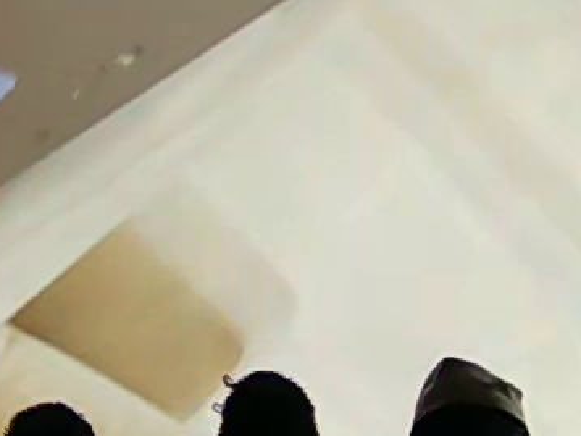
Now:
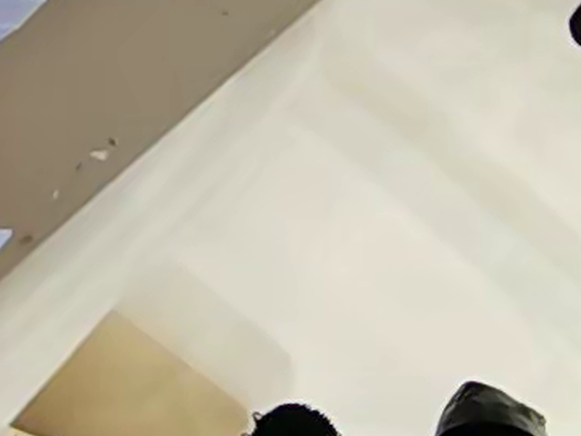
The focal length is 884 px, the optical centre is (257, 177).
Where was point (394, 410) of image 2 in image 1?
[391, 367]
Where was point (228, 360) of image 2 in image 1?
[232, 289]
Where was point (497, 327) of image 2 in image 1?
[503, 295]
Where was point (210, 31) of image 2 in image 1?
out of view
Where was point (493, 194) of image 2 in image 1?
[522, 162]
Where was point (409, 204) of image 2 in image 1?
[434, 160]
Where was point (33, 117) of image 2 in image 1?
out of view
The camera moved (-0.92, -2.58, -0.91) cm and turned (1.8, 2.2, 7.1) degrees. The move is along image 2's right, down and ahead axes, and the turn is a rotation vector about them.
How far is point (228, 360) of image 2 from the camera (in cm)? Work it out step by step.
Same point in image 1: (232, 289)
Lens distortion: small
With the camera's turn undone = (232, 289) rotated by (-1.8, -2.2, -7.1) degrees = (214, 322)
Parallax in y = 322 - 360 = -38 px
Pixels from centre = 322 - 177 = 145 px
Depth = (focal length * move down - pixels from centre * move ahead) / parallax = (884 * (-2.58) - 145 * (-0.91)) / (-38) = (-2280.72 - (-131.95)) / (-38) = -2148.77 / (-38) = 56.5 cm
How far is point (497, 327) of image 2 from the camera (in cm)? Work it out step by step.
Same point in image 1: (503, 295)
Lens distortion: small
With the camera's turn undone = (503, 295) rotated by (-1.8, -2.2, -7.1) degrees = (482, 293)
Parallax in y = 293 - 327 = -34 px
Pixels from centre = 293 - 177 = 116 px
Depth = (focal length * move down - pixels from centre * move ahead) / parallax = (884 * (-2.58) - 116 * (-0.91)) / (-34) = (-2280.72 - (-105.56)) / (-34) = -2175.16 / (-34) = 64.0 cm
